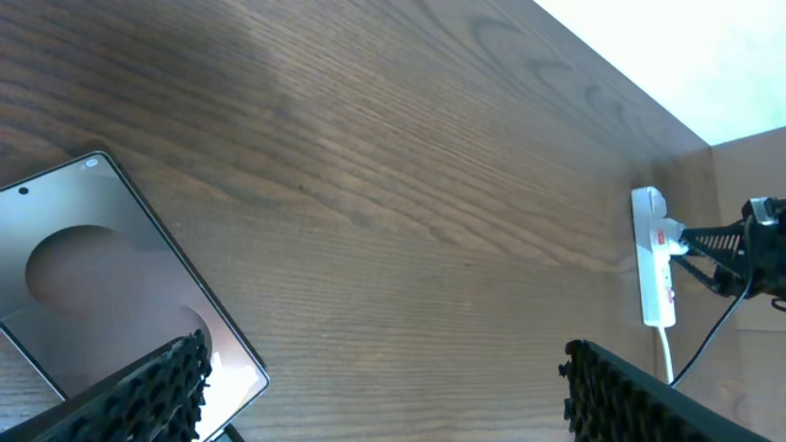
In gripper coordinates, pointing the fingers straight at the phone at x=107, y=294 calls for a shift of 14.4 cm to the left and 4.8 cm down.
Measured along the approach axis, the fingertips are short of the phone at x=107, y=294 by 9.1 cm.
